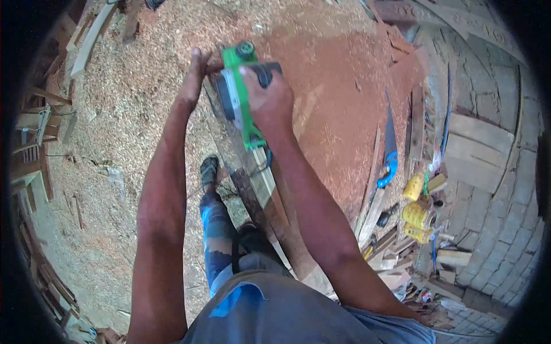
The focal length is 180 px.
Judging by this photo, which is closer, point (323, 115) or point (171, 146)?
point (171, 146)

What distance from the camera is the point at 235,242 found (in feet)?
1.95

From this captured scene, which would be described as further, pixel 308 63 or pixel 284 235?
pixel 284 235

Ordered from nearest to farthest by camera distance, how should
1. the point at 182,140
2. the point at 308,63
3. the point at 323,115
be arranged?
the point at 182,140
the point at 308,63
the point at 323,115

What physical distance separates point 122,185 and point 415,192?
1.77 meters

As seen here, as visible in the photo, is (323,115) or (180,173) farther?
(323,115)

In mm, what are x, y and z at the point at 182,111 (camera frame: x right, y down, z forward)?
(-192, -126, 288)

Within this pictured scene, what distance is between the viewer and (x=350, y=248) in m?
0.28

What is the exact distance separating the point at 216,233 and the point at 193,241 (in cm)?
73.6

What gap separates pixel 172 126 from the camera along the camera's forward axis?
27.1 centimetres

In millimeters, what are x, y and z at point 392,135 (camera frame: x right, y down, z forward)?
(468, -173, 618)

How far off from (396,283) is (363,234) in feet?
3.86

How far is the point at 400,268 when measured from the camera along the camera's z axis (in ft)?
3.73

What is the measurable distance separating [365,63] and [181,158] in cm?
65.1

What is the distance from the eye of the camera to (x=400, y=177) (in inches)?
28.37

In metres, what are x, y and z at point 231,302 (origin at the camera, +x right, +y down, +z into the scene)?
(-0.075, 0.192, 0.210)

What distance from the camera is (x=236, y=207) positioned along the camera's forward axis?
123.7 cm

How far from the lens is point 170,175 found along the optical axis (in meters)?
0.26

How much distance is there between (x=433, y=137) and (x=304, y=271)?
944mm

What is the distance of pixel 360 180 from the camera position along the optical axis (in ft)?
2.17

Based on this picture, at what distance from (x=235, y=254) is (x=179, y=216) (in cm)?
35.3

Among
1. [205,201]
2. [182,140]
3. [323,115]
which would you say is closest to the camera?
[182,140]

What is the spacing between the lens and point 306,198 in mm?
299
